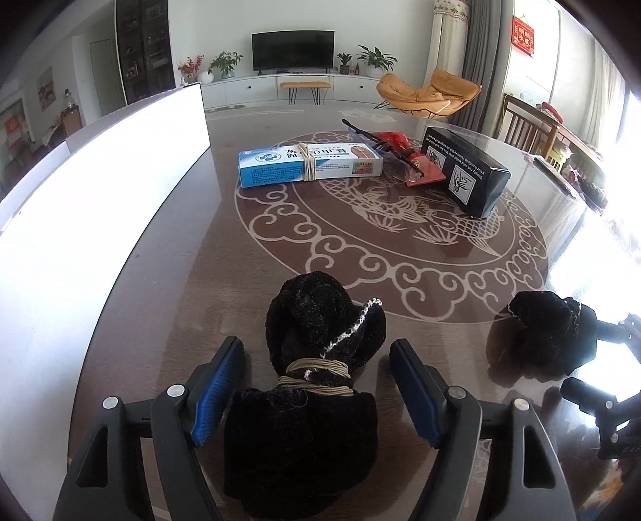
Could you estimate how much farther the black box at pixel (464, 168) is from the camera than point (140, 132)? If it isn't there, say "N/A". Relative to the camera, the black box at pixel (464, 168) is deeper than point (140, 132) by 4.2 cm.
